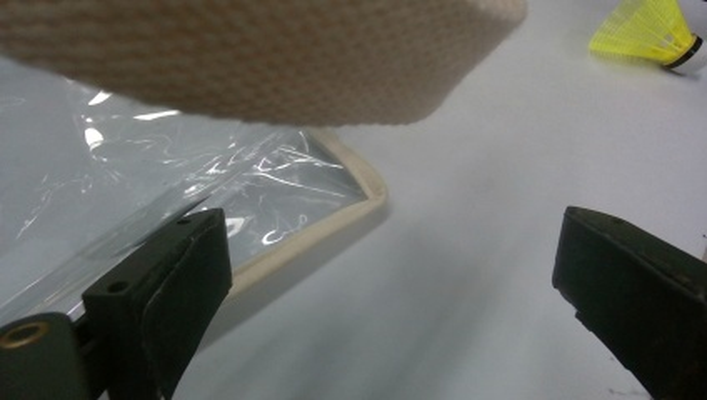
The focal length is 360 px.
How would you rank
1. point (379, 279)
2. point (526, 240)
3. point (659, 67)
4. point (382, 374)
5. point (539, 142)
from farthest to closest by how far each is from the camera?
point (659, 67) > point (539, 142) > point (526, 240) > point (379, 279) > point (382, 374)

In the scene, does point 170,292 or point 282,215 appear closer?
point 170,292

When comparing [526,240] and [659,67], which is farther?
[659,67]

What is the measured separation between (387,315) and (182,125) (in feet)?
0.499

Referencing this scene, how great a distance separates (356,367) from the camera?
13.0 cm

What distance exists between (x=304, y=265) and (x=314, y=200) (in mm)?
35

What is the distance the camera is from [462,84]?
0.847 feet

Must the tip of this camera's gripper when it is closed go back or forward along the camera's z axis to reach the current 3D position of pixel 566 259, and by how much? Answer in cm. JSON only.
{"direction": "back", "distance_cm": 2.6}

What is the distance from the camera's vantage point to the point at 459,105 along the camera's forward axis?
0.241 meters

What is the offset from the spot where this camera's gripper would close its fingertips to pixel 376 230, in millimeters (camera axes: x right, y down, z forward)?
(1, 7, 56)

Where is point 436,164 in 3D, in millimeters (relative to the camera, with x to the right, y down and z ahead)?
(46, -20, 203)

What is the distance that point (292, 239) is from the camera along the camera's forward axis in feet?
0.479

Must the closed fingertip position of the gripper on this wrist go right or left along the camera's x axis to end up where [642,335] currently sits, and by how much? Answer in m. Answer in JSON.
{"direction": "right", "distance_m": 0.046}

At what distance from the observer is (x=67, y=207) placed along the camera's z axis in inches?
6.33

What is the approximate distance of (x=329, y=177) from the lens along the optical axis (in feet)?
0.605

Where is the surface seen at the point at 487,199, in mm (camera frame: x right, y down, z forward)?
(70, -1, 189)

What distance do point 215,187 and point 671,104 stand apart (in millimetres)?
325

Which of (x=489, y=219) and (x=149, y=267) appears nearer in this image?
(x=149, y=267)

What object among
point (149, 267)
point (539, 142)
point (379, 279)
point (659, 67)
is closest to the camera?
point (149, 267)

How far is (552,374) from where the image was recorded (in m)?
0.136

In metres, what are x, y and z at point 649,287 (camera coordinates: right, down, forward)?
(0.055, 0.016, 0.067)

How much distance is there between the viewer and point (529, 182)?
0.657 ft

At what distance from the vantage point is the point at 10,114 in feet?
0.637

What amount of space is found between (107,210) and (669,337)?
0.194 m

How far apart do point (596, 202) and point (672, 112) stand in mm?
136

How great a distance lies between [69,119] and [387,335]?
203 millimetres

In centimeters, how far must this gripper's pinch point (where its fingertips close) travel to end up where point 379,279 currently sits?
4.8
